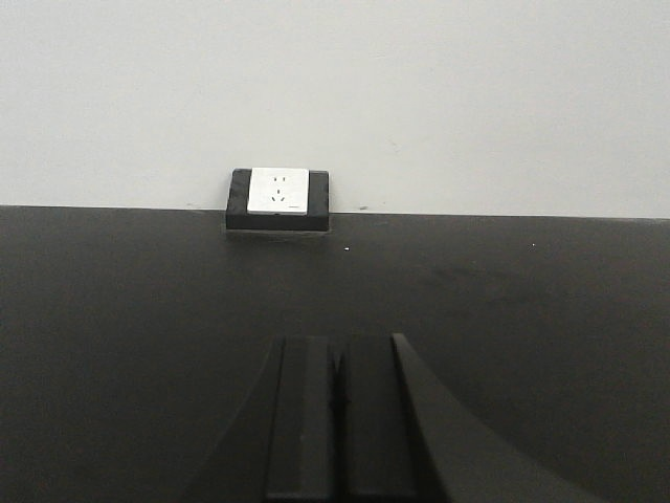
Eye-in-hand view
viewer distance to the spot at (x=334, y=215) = 81 cm
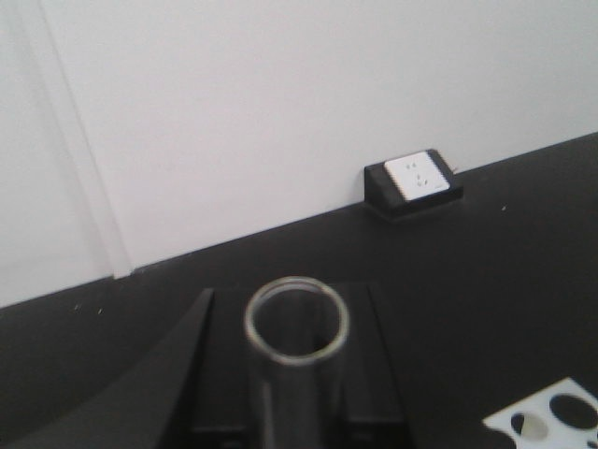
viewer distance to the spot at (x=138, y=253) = 72 cm
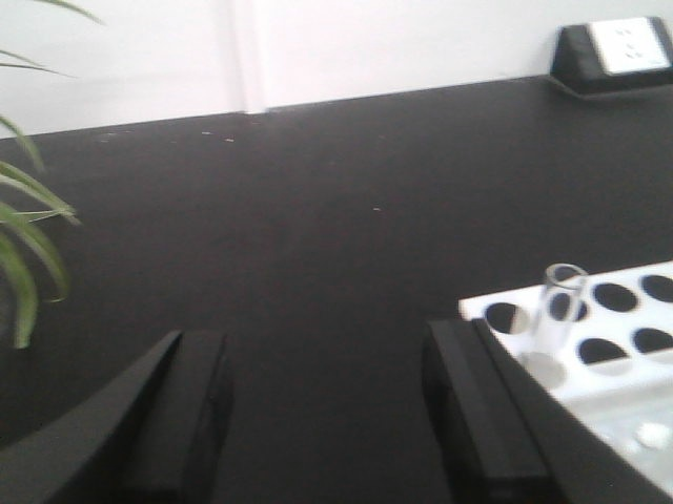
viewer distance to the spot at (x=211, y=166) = 60 cm
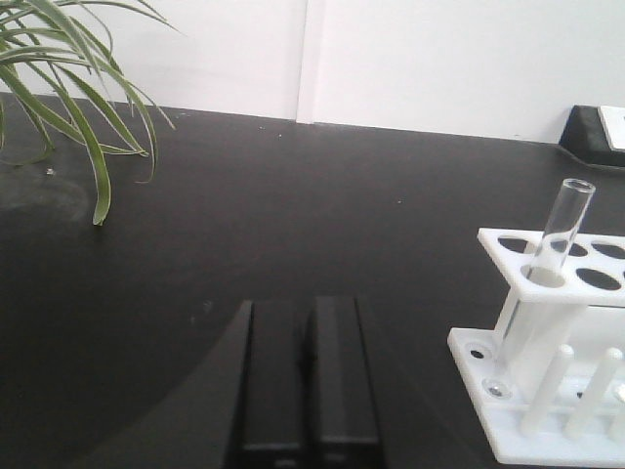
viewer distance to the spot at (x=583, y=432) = 29 cm
